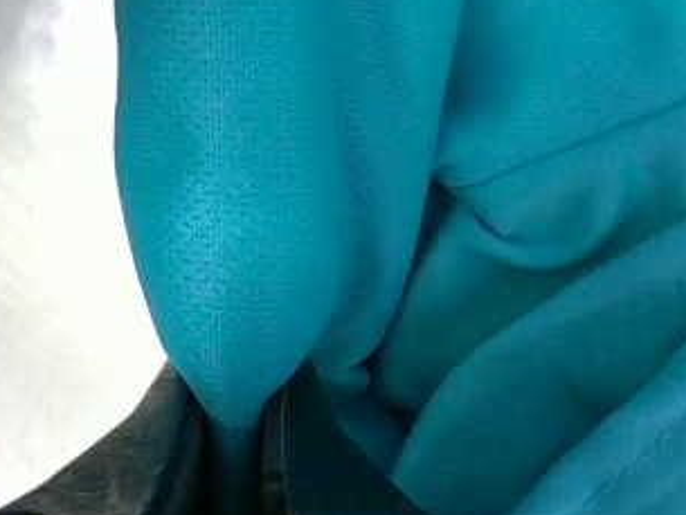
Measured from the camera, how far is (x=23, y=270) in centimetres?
17.0

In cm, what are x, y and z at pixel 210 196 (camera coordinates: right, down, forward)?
(-1.7, -0.8, 11.2)

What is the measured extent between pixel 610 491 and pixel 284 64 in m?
0.090

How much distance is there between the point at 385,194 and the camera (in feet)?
0.438

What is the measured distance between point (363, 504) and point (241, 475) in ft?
0.111

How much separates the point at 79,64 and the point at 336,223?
6.2 cm

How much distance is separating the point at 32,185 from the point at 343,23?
74 mm

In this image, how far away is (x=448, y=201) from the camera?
150mm

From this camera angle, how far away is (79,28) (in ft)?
0.500

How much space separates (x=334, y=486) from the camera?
8.6 cm

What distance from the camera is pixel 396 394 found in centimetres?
16.0

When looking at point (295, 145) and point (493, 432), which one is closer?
point (295, 145)

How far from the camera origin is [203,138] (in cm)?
11.3

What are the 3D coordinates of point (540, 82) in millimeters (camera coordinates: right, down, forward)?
(30, -27, 140)

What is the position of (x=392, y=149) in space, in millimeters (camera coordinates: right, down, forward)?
(7, -16, 132)

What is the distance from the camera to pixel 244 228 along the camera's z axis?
0.113m

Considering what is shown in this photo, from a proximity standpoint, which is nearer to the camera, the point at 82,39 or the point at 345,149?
the point at 345,149

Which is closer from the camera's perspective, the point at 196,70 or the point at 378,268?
the point at 196,70

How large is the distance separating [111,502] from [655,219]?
0.102 metres

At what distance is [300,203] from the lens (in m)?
0.117

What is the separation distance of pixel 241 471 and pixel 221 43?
0.055 meters
